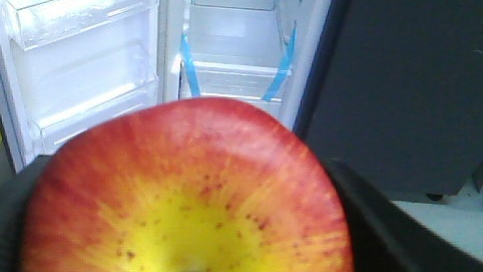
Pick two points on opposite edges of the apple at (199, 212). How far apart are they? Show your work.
Physical size ~ 5.8 cm
Endpoints: (28, 212), (343, 212)
Size in the image = 343 - 28 = 315 px
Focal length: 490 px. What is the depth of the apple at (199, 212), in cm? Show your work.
Distance = focal length * physical size / size in the image = 490 * 5.8 / 315 = 9.0 cm
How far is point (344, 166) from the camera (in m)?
0.107
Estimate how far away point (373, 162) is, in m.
1.354
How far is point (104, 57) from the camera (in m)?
1.030
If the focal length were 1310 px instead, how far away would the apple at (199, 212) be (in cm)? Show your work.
Distance = focal length * physical size / size in the image = 1310 * 5.8 / 315 = 24.1 cm
